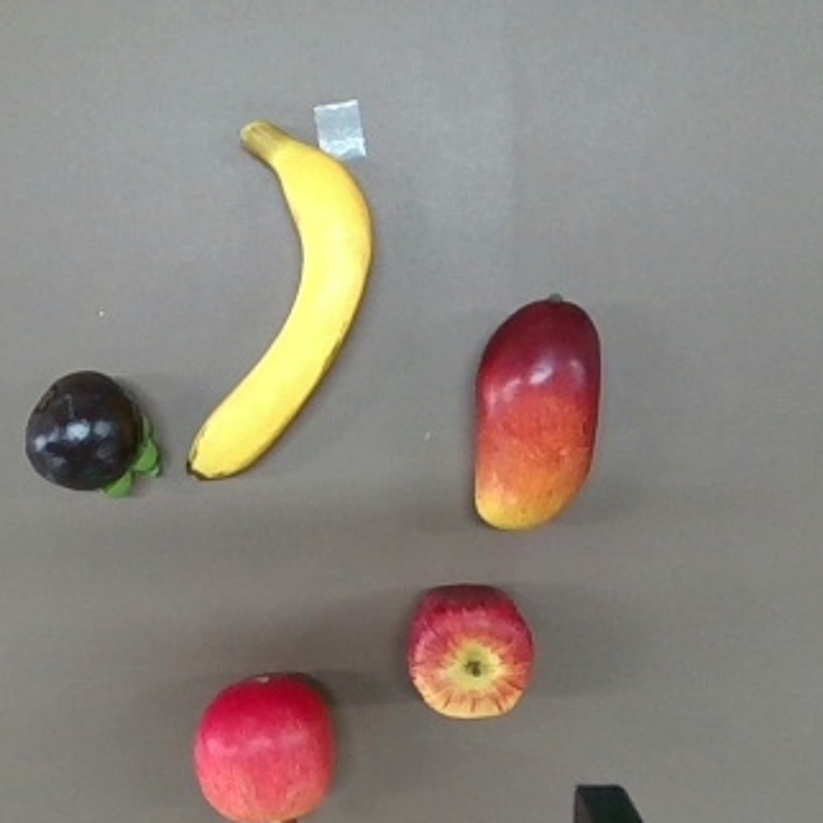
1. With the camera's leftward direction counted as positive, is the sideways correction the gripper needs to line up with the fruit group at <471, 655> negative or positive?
negative
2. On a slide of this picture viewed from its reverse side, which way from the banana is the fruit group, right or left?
left
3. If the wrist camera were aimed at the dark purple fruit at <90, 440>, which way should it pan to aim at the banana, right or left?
right
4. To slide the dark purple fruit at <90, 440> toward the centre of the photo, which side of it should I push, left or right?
left
